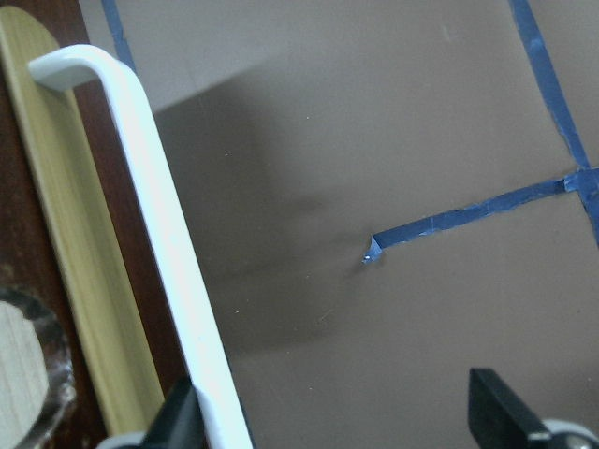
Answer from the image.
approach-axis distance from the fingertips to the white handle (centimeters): 0.9
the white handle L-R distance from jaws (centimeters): 9.7 left
